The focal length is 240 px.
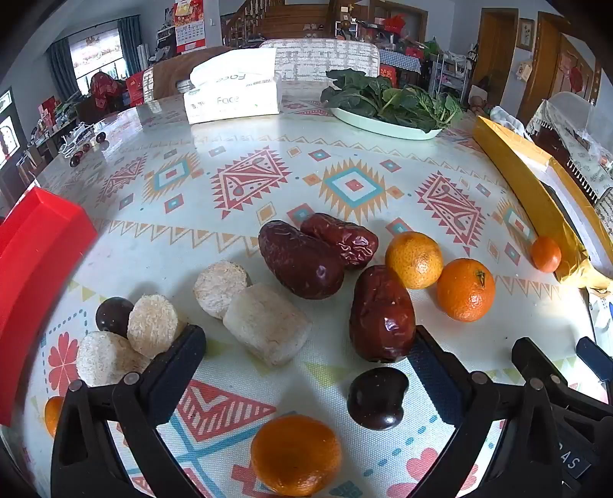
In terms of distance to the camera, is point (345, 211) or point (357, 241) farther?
point (345, 211)

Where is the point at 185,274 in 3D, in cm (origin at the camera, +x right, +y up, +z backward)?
(-7.7, -1.0, -13.6)

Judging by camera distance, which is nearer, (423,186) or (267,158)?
(423,186)

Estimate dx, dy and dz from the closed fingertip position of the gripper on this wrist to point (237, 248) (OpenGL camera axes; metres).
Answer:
(-0.044, 0.041, -0.018)

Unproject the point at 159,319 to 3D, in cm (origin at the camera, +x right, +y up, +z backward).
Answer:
(-6.8, -2.8, -9.1)

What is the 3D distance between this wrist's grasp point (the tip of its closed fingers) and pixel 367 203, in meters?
0.100

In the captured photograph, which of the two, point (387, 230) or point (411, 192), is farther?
point (411, 192)

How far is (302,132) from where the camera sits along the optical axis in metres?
0.251

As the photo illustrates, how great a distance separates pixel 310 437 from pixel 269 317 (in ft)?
0.164

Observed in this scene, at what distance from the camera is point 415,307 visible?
4.84 inches

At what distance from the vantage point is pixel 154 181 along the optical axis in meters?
0.202

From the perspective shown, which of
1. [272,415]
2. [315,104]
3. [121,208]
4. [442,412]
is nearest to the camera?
[442,412]

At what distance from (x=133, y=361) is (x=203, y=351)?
38 millimetres

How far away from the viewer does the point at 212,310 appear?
106 mm

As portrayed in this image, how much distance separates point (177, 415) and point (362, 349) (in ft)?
0.321

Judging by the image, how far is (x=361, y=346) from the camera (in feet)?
0.309

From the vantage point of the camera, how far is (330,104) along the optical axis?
257mm

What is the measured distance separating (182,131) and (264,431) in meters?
0.372

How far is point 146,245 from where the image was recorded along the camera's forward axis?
15.1cm

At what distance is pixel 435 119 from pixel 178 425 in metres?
0.365

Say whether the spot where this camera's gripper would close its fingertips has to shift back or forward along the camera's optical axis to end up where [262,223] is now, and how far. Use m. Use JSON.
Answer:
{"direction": "forward", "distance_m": 0.030}

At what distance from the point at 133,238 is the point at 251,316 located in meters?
0.139

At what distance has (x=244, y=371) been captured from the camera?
0.104 m

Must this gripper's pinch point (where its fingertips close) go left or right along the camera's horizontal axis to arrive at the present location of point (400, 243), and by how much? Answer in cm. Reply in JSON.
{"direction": "right", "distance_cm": 5.0}

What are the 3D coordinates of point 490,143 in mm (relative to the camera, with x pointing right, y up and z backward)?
(279, 175, -243)

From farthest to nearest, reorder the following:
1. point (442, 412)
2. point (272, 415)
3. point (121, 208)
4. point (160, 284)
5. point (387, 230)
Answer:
point (121, 208) > point (387, 230) > point (160, 284) > point (272, 415) > point (442, 412)

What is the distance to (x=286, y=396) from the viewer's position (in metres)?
0.097
